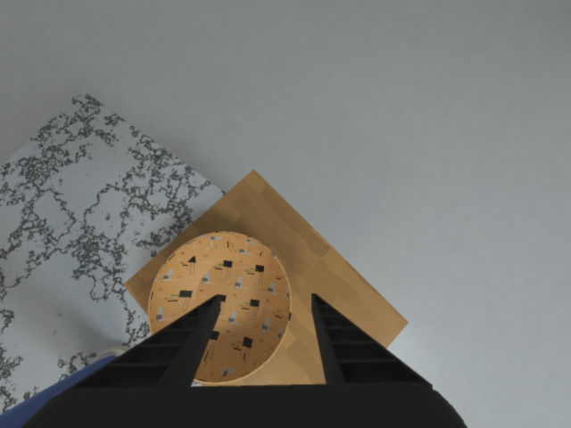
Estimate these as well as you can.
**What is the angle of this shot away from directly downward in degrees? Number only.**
13

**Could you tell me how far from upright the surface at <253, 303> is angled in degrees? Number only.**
90

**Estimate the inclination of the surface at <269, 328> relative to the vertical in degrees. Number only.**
43

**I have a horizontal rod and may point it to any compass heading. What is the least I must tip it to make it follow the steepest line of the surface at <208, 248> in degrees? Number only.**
53

